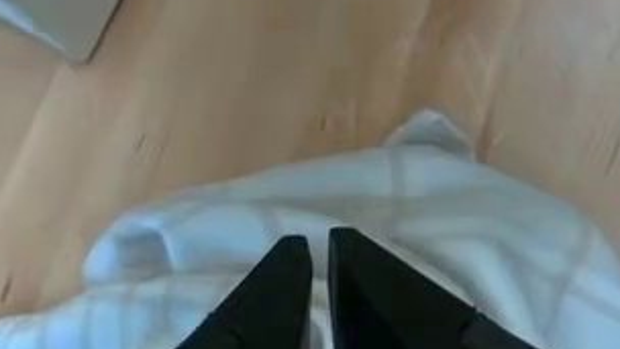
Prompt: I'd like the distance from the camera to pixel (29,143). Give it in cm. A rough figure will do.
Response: The z-distance from the camera to pixel (29,143) is 34cm.

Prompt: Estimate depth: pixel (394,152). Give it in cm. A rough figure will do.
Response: From where the picture was taken, pixel (394,152) is about 30cm away.

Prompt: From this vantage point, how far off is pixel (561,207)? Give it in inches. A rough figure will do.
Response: The estimated depth of pixel (561,207) from the camera is 11in.

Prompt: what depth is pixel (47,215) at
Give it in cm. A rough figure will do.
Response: Pixel (47,215) is at a depth of 33cm.

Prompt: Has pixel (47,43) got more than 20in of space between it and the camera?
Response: no

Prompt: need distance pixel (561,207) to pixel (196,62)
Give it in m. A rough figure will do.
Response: The distance of pixel (561,207) from pixel (196,62) is about 0.19m.

